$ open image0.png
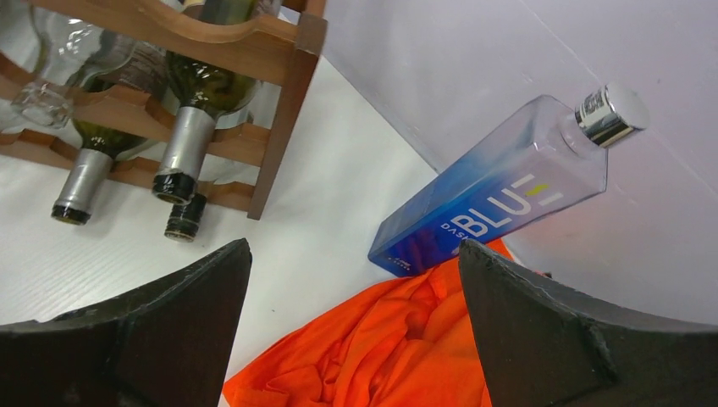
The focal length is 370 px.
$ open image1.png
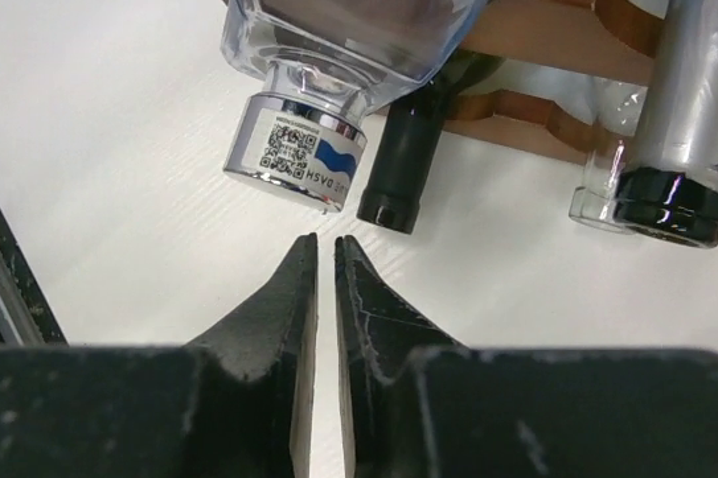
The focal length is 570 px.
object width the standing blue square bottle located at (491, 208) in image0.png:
8 centimeters
